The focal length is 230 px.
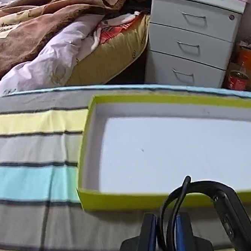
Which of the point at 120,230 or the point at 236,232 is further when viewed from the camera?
the point at 120,230

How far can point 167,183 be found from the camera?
0.775 feet

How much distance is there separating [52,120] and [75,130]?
0.043 metres

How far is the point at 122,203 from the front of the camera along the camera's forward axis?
20.5 cm

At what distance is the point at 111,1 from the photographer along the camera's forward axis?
98.0 cm

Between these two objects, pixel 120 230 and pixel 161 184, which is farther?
pixel 161 184

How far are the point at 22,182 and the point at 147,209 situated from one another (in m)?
0.144

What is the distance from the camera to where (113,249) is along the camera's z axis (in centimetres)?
18.4

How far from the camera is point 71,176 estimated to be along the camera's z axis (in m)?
0.246

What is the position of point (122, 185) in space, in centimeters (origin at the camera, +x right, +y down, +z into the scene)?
(-0.4, 6.2, 23.5)

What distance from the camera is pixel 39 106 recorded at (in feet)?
1.141

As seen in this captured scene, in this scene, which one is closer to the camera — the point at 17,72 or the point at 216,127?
the point at 216,127

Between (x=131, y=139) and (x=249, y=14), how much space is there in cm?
126.4

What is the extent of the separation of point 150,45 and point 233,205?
3.402ft

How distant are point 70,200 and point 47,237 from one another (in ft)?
0.149

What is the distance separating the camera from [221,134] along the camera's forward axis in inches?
11.71

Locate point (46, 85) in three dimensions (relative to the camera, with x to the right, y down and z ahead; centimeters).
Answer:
(-20.6, -10.6, 57.4)

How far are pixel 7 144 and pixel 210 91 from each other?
12.96 inches

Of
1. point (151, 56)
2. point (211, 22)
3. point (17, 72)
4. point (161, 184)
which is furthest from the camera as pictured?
point (151, 56)

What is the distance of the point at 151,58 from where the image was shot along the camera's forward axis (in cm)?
109.4

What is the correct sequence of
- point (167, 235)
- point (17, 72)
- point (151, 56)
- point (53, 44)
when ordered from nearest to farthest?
point (167, 235) → point (17, 72) → point (53, 44) → point (151, 56)

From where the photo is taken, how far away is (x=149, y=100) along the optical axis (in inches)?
12.21

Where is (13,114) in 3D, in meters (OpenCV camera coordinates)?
(-0.177, -0.022, 0.335)
